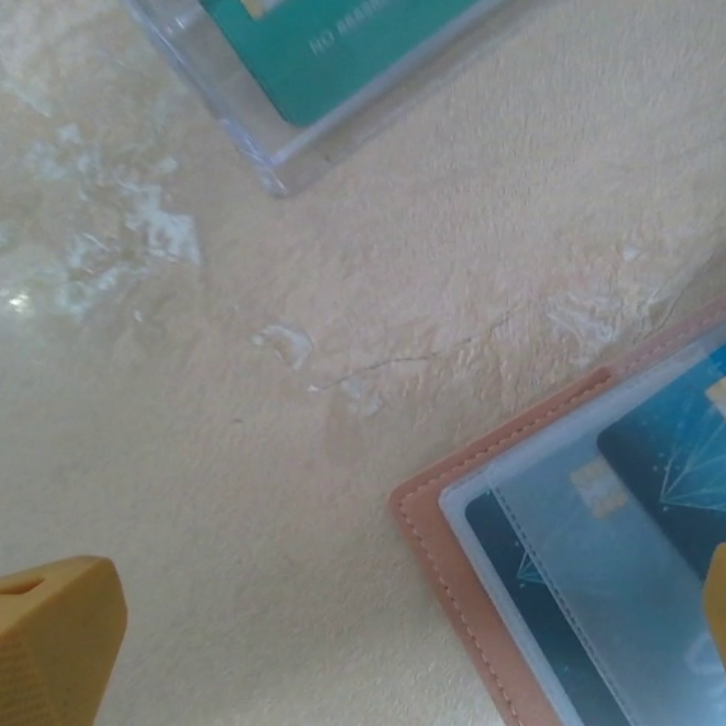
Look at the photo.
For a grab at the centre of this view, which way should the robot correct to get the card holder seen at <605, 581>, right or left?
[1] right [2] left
[1]
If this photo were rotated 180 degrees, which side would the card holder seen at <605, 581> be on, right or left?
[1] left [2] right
[1]
